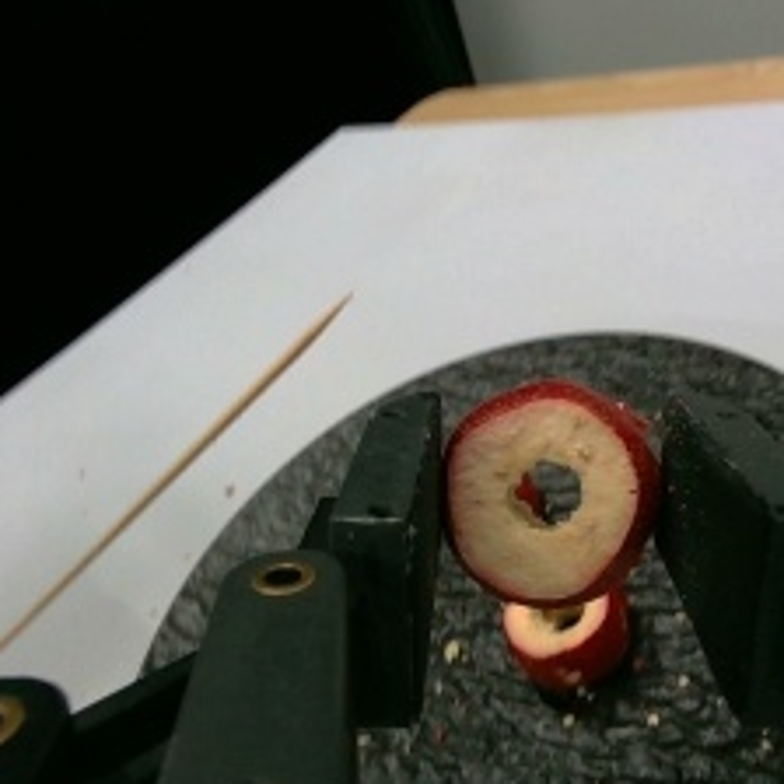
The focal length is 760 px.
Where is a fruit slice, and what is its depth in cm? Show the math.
Pixel: (568, 642)
Opposite edges: (511, 651), (629, 636)
Size in pixels = √((629 − 511)² + (651 − 636)²) = 119 px
Physical size ≈ 2.7 cm
Distance = focal length × physical size ÷ size in pixels = 760 × 2.7 ÷ 119 = 17.2 cm
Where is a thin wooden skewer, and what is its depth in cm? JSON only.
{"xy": [288, 355], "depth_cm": 37.6}
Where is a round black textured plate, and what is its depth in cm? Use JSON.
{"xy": [635, 757], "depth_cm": 16.1}
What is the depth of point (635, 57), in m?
1.550
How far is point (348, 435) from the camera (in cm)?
26.8
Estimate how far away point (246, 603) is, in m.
0.066
